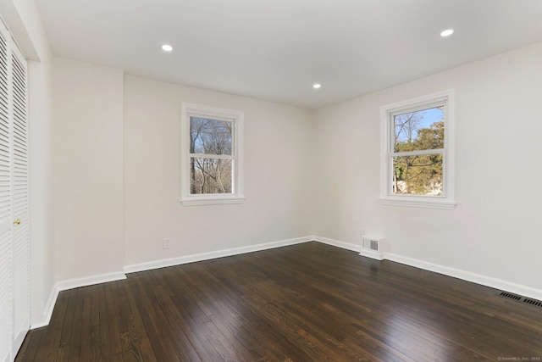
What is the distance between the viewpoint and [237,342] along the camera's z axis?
207 cm

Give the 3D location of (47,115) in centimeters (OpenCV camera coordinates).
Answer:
(-217, -64, 265)

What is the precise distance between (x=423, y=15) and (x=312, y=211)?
12.5 ft

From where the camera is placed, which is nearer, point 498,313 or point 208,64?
point 498,313

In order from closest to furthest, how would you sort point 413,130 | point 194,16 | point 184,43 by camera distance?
1. point 194,16
2. point 184,43
3. point 413,130

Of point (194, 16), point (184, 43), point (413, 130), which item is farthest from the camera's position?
point (413, 130)

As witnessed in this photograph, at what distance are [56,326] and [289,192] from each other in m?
3.74

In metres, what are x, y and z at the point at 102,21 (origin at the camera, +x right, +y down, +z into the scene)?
(-1.50, -1.41, 2.41)

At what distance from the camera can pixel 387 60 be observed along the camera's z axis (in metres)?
3.21

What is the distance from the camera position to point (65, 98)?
3082 millimetres

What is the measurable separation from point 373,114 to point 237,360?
3922 mm

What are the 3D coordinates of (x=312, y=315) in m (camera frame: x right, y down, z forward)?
(0.37, 1.22, 2.47)

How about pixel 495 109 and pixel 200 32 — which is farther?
pixel 495 109

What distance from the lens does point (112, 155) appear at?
3342 mm

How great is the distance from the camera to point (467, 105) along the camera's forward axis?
334 cm

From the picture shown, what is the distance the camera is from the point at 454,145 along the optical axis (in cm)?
345

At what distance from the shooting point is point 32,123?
7.50 feet

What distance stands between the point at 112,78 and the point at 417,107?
4.09m

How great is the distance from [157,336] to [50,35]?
293cm

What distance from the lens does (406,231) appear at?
13.0ft

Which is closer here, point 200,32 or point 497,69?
point 200,32

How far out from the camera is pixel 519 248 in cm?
294

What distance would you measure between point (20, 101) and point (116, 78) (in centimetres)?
146
